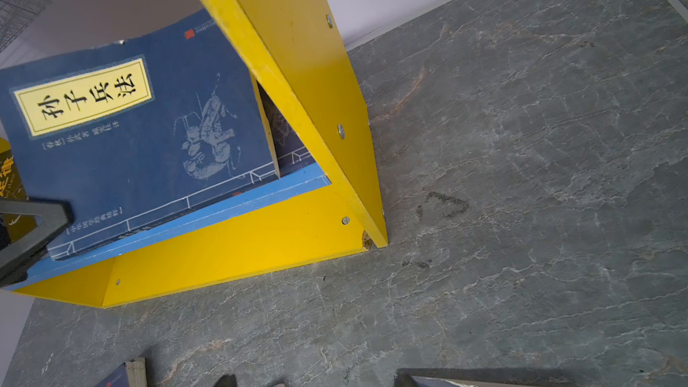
Query: With columns numbered from the left edge, is the column shift that would bring the navy book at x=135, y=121 to the centre negative or positive?
Result: Positive
Query: Would pulling the navy book to the left bring it closer to the centre of the photo?
Result: No
